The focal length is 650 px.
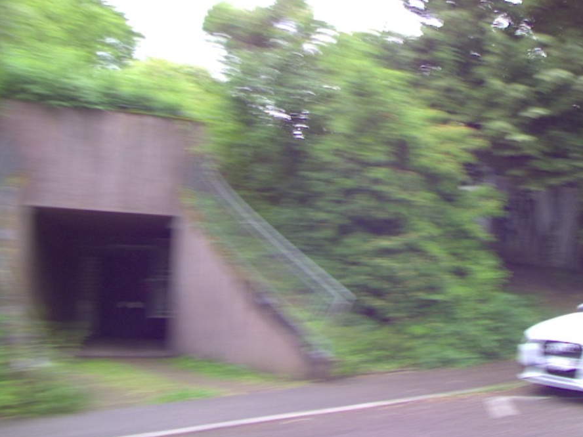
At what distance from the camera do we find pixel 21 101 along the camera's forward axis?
16.3 metres

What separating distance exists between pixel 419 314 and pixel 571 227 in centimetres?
842

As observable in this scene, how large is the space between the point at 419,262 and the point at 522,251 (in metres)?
7.99

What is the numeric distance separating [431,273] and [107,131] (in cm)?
949

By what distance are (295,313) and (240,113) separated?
415cm

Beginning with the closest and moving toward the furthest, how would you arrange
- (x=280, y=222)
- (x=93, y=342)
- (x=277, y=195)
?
(x=280, y=222) < (x=277, y=195) < (x=93, y=342)

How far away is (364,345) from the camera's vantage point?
954 centimetres

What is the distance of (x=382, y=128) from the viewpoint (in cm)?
1039

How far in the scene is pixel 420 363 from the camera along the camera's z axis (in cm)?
962

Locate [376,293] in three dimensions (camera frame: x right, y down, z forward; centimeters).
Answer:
(137, 116, 1029)

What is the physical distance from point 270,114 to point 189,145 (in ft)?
17.0

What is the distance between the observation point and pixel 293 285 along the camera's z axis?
11.8 meters

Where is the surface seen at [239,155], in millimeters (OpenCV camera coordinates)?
(-1143, -1352, 15077)

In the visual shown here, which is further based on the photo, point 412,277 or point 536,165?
point 536,165

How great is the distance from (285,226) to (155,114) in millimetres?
5702

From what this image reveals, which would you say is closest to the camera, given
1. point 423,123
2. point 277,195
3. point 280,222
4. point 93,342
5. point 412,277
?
point 412,277

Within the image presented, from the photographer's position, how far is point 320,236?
11869 mm

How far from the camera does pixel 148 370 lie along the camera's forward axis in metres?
11.8

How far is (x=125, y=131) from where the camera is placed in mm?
16627

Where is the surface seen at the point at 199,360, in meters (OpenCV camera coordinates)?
(-1.77, 2.68, 12.86)

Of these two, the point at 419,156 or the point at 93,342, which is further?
the point at 93,342

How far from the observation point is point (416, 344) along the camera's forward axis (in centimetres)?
967
